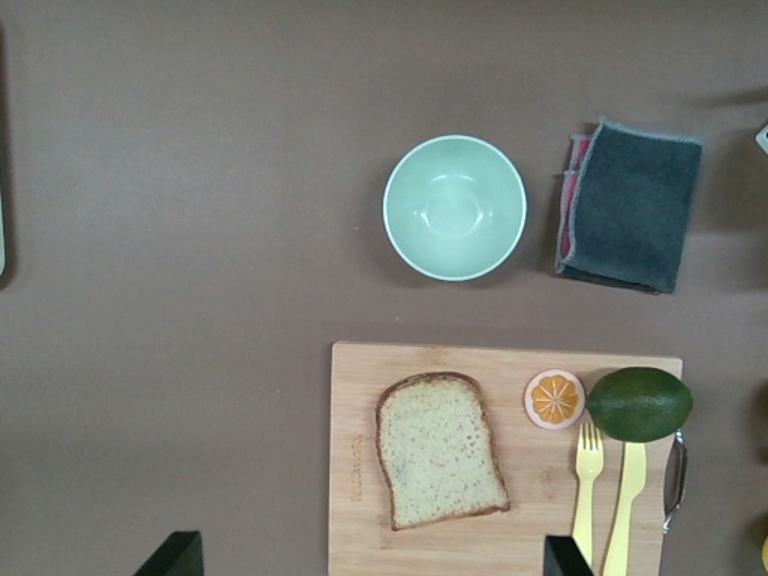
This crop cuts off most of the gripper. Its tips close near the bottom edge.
Prompt: Would a 89 cm advance of the TCP along its approach vector fall short of the yellow fork seen at (590, 440)?
Response: No.

Prompt: Alignment to the wooden cutting board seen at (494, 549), two components please: lateral and vertical.
Response: Right by 9.1 cm; down by 19.3 cm.

Prompt: Could you work out how far sideways the hand has to go to line up with the orange slice?
Response: Right by 14.3 cm.

Prompt: Relative to my gripper, is the yellow fork seen at (590, 440) on the left or the right?
Response: Right.

